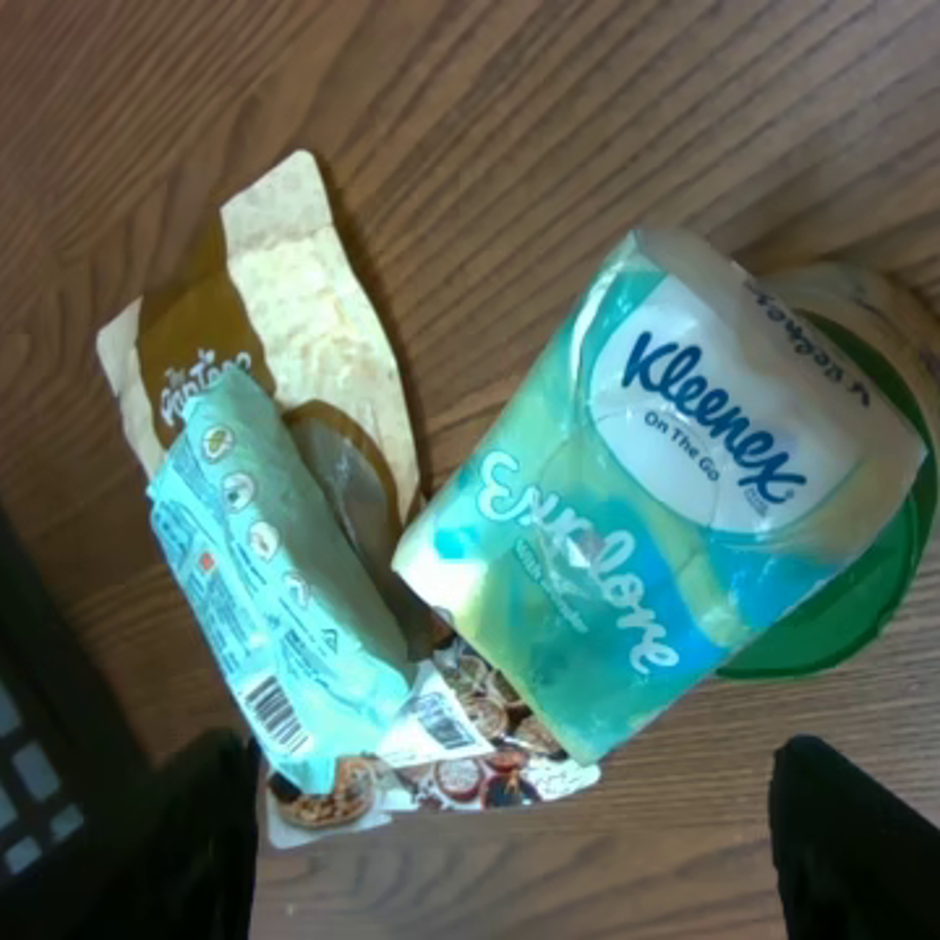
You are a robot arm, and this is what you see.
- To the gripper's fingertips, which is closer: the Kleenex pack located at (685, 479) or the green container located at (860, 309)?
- the Kleenex pack
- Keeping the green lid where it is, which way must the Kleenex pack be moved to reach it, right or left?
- right
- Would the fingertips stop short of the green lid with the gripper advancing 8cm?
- no
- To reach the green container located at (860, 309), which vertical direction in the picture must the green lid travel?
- up
